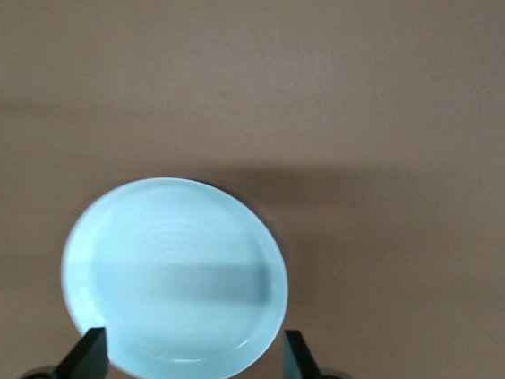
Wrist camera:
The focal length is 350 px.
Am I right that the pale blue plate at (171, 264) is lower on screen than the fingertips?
no
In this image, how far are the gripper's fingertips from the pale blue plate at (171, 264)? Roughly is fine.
13 centimetres
